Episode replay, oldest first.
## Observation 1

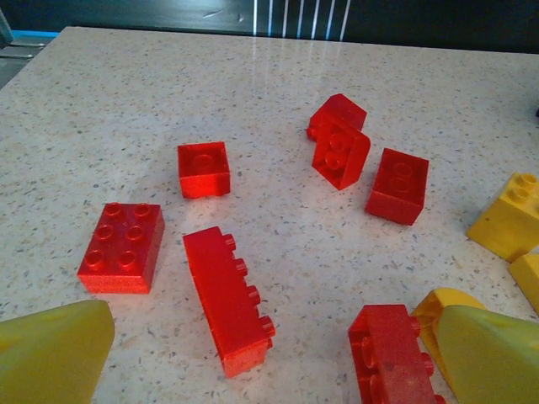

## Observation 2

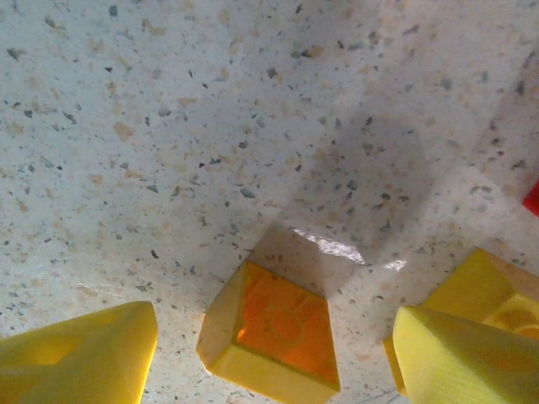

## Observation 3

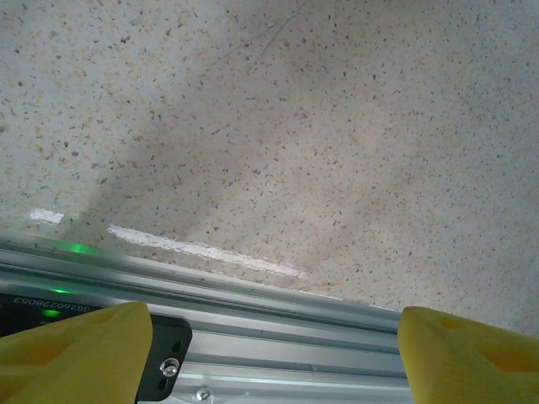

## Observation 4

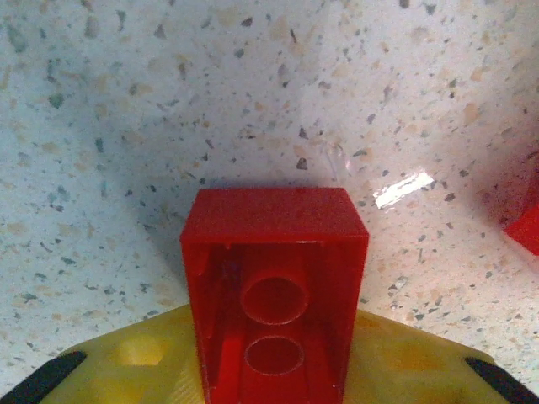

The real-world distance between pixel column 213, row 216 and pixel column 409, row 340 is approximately 5 cm.
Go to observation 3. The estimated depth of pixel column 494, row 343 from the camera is 7 cm.
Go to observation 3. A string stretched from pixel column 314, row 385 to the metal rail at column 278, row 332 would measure 9 cm.
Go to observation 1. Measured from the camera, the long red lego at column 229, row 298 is 14 cm away.
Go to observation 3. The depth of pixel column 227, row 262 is 26 cm.
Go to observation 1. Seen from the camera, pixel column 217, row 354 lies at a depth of 16 cm.
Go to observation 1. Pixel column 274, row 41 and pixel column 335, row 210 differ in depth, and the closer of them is pixel column 335, row 210.
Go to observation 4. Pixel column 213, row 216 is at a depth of 6 cm.
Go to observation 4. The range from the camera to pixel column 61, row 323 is 9 cm.
